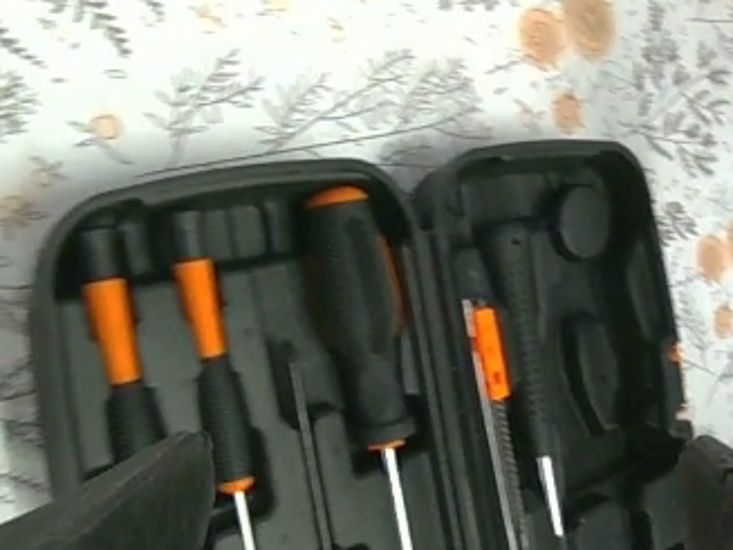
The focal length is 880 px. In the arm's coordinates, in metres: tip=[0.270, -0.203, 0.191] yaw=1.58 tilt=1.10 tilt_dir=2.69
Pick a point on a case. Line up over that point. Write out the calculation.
Case: pixel (604, 373)
Going straight down, the gripper lands at: (108, 418)
Offset right in the image ≈ 0.237 m
Offset up in the image ≈ 0.015 m
Image right, in the arm's axes = (cos(yaw), sin(yaw)) = (cos(1.58), sin(1.58)) = (-0.009, 1.000)
Image up, in the arm's axes = (-sin(yaw), cos(yaw)) = (-1.000, -0.009)
Move = offset right × image right + offset up × image up = 0.237 × (-0.009, 1.000) + 0.015 × (-1.000, -0.009) = (-0.017, 0.237) m
Goal = tip + move = (0.270, -0.203) + (-0.017, 0.237) = (0.253, 0.034) m
Length of the move = √((-0.017)² + 0.237²) = 0.238 m
Lined up to begin with (within 0.02 m)? 0.238 ≥ 0.02, so no
